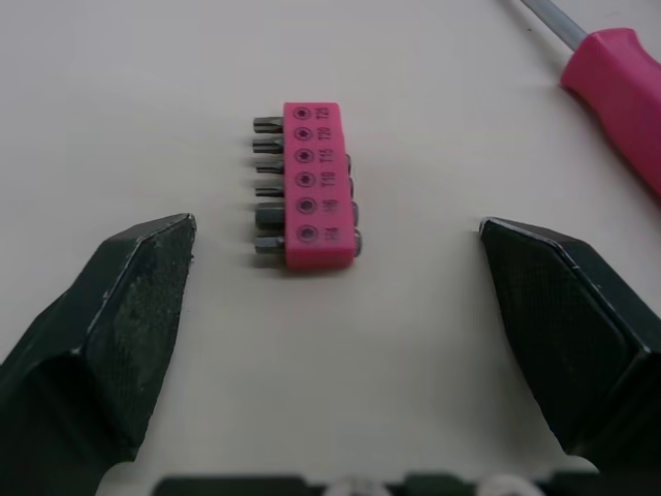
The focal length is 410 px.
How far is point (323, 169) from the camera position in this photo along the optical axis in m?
0.105

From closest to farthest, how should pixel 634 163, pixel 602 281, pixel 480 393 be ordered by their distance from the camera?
pixel 602 281, pixel 480 393, pixel 634 163

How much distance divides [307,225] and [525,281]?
49mm

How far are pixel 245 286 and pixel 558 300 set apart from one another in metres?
0.069

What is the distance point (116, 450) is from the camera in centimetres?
6.4

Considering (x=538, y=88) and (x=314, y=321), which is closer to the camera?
(x=314, y=321)

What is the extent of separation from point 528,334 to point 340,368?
4.1cm

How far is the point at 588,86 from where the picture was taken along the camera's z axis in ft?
0.447

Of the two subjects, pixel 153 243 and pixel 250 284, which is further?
pixel 250 284

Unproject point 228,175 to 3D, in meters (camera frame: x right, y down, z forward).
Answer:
(-0.031, -0.022, 0.121)

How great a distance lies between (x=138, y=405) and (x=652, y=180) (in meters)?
0.144

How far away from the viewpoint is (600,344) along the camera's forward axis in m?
0.060

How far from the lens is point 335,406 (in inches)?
3.44

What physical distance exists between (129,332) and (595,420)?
0.075 metres

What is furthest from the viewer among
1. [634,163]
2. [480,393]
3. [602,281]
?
[634,163]

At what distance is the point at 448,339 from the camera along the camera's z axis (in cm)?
9.5

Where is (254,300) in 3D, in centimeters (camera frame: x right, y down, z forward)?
(-1.9, 1.3, 10.0)

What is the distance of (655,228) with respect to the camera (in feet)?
0.368

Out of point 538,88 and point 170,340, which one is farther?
point 538,88

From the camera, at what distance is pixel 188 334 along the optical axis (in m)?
0.094

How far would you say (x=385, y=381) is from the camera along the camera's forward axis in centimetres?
9.0

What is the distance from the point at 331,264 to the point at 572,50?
5.17 inches

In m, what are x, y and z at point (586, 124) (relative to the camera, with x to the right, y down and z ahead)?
(0.089, -0.043, 0.137)
